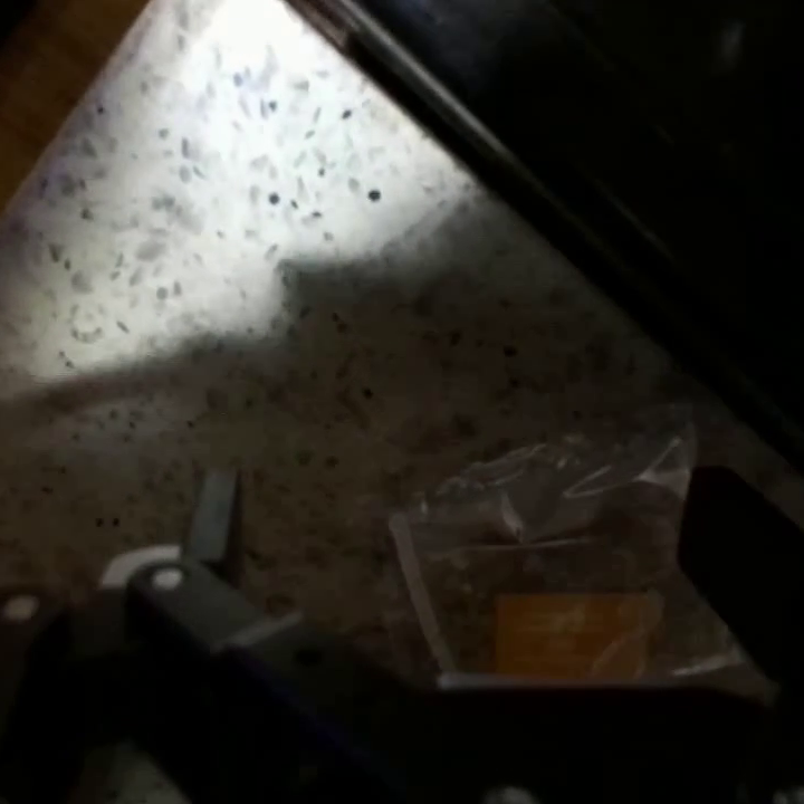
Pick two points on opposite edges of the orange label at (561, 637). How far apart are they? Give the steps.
Physical size ≈ 3.9 cm
Edges: (493, 637), (650, 637)
Size in the image = 650 − 493 = 157 px
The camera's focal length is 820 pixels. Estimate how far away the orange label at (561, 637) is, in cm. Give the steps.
Depth = focal length × physical size / size in the image = 820 × 3.9 / 157 = 20.4 cm
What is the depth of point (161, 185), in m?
0.17
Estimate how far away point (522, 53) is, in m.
0.12
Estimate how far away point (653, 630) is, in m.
0.20
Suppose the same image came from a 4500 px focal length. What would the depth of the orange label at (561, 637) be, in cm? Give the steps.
Depth = focal length × physical size / size in the image = 4500 × 3.9 / 157 = 111.8 cm
